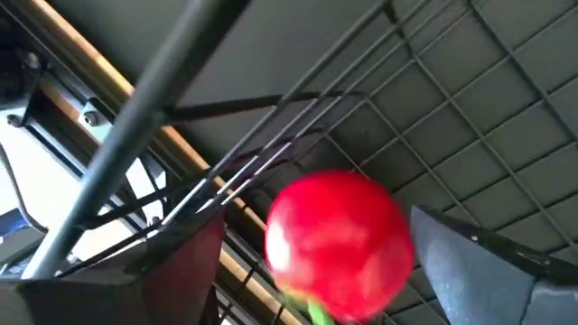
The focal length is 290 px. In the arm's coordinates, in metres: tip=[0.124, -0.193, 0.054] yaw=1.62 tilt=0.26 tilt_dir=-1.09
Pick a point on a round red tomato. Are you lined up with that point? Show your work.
Round red tomato: pixel (339, 244)
Going straight down, the gripper lands at: (327, 182)
Gap right in the picture ~ 0.008 m
Gap up in the picture ~ -0.019 m
Picture right, in the arm's axes = (cos(yaw), sin(yaw)) = (cos(1.62), sin(1.62)) = (-0.049, 0.999)
Picture up, in the arm's axes = (-sin(yaw), cos(yaw)) = (-0.999, -0.049)
Move = gap right * picture right + gap up * picture up = 0.008 * (-0.049, 0.999) + (-0.019) * (-0.999, -0.049) = (0.019, 0.009) m
Target = tip + move = (0.124, -0.193) + (0.019, 0.009) = (0.143, -0.184) m
Distance to move = sqrt(0.019**2 + 0.009**2) = 0.021 m
Lined up (within 0.02 m)? 0.021 >= 0.02, so no
